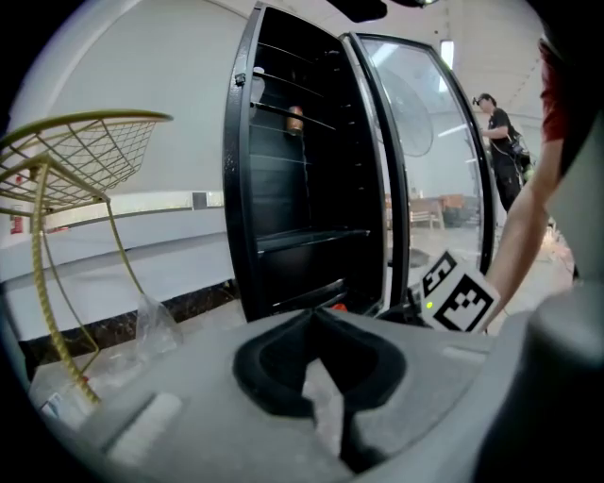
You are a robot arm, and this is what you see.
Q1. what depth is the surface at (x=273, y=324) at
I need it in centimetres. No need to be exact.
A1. The depth is 8 centimetres.

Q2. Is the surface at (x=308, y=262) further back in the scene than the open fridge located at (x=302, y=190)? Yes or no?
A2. no

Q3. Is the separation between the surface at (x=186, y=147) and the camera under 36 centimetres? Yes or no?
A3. no

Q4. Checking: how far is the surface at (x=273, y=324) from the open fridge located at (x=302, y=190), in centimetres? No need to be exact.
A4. 54 centimetres

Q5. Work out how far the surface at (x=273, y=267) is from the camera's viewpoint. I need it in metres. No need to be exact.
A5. 0.25 metres, roughly.

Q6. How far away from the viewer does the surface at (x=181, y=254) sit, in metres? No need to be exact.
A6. Its depth is about 0.42 metres.

